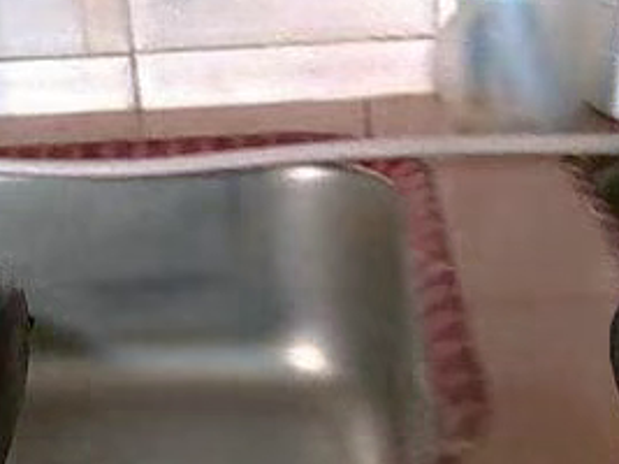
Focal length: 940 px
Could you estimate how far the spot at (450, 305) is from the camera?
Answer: about 34.9 cm
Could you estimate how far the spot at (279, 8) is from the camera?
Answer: about 57.4 cm
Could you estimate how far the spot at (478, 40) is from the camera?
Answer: about 47.1 cm
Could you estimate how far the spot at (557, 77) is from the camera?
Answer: about 47.7 cm
